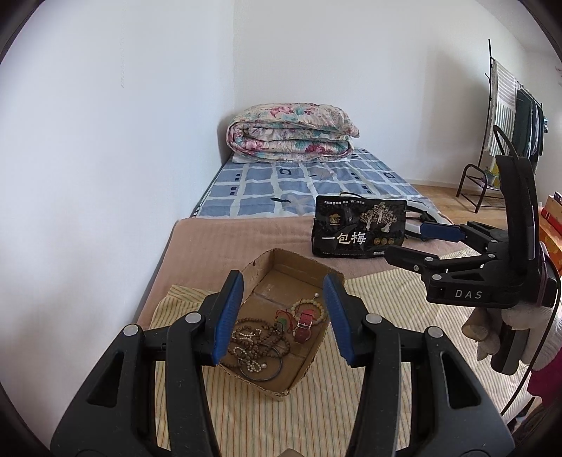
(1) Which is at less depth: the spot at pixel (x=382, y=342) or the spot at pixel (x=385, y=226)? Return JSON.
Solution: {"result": "spot at pixel (x=382, y=342)"}
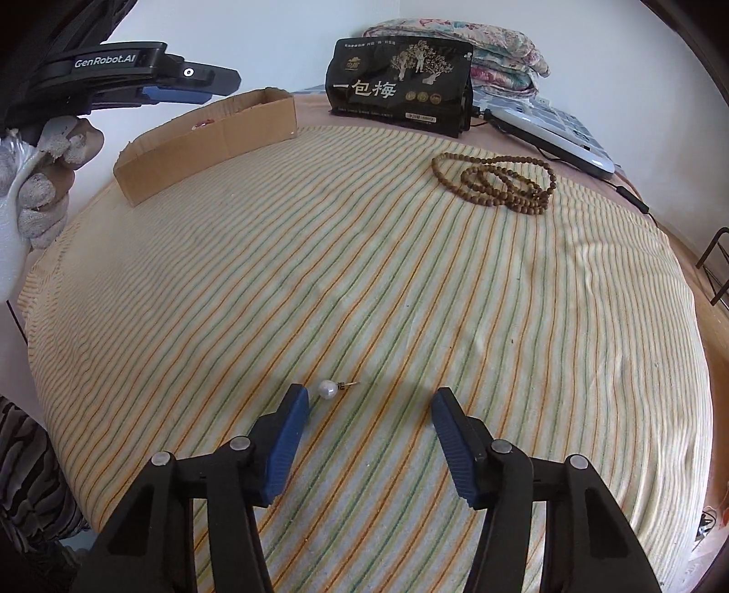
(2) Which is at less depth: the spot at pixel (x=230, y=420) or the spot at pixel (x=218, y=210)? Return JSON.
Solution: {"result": "spot at pixel (x=230, y=420)"}
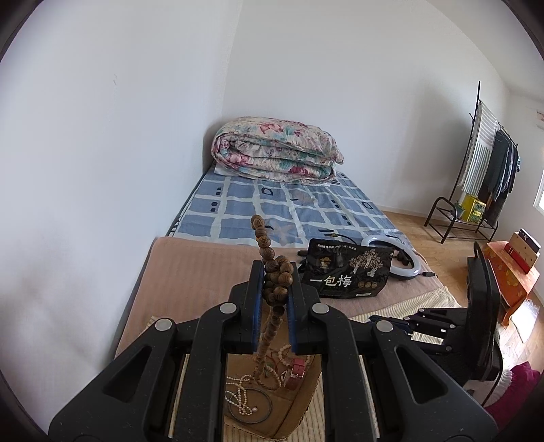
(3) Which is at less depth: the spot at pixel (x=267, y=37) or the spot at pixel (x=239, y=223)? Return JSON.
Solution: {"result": "spot at pixel (x=239, y=223)"}
